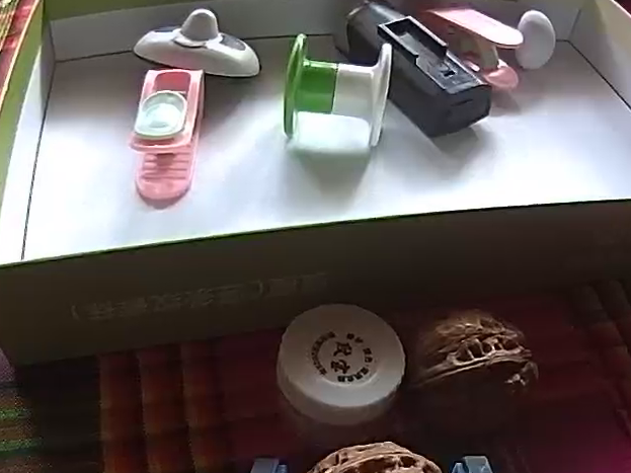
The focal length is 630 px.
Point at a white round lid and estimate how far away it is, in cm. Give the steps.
Location: (342, 363)
Opposite edges: (278, 365), (404, 365)
Span in pixels = 404 - 278 = 126 px
Actual span ≈ 2.6 cm
Depth = focal length * actual span / span in pixels = 630 * 2.6 / 126 = 13.0 cm
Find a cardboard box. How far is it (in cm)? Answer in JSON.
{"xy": [612, 166], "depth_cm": 21.6}
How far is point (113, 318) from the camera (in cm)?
13.1
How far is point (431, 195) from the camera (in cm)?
19.0
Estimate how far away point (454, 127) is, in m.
0.208
